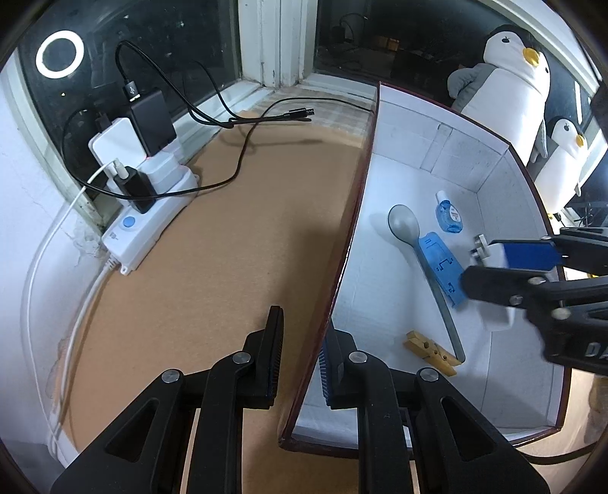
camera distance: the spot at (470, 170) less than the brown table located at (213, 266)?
no
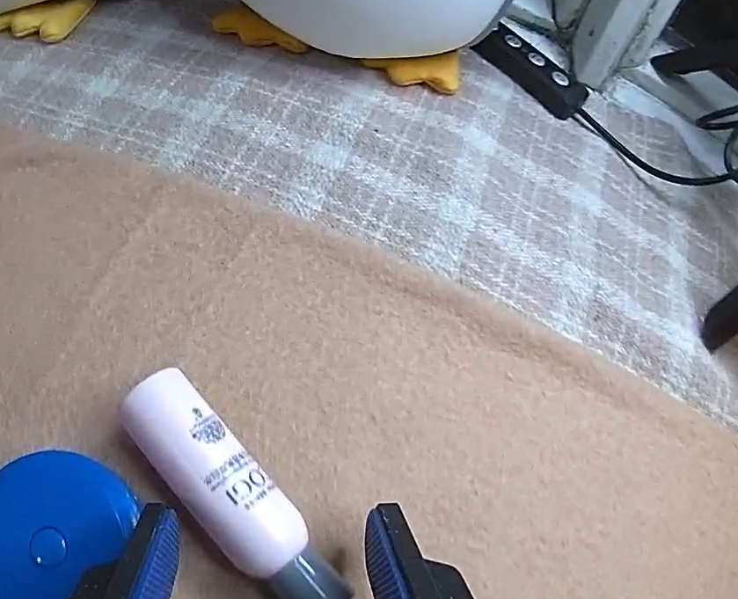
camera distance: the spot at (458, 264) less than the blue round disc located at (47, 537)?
no
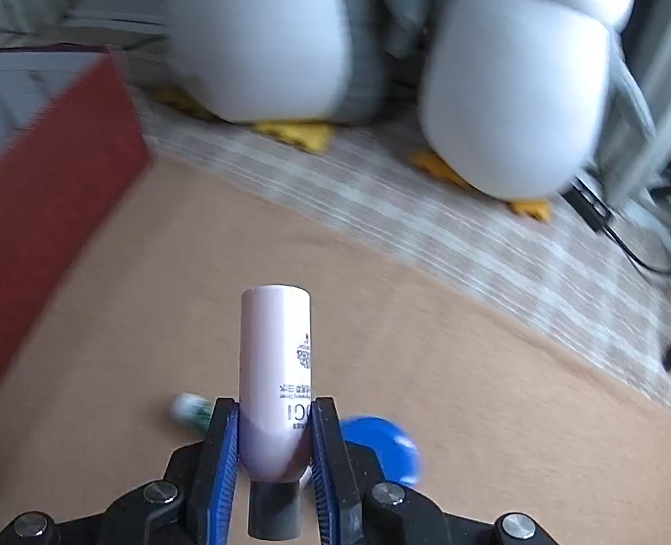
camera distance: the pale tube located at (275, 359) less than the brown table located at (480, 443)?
yes
